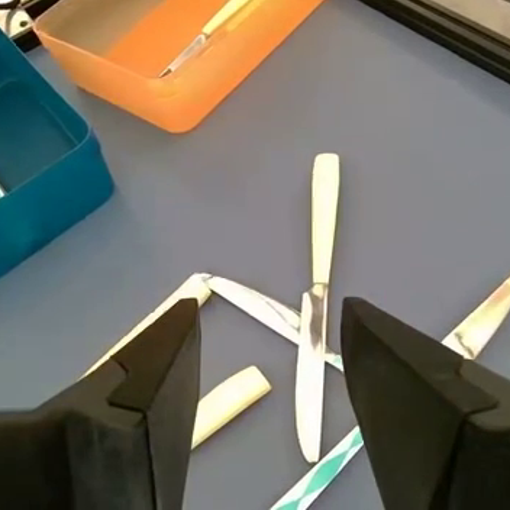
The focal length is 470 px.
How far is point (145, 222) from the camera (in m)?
0.37
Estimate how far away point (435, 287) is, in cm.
29.5
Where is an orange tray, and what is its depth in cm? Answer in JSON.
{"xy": [116, 31], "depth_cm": 50.4}
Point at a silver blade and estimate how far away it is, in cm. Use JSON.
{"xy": [309, 365], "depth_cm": 28.2}
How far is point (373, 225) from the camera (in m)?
0.33
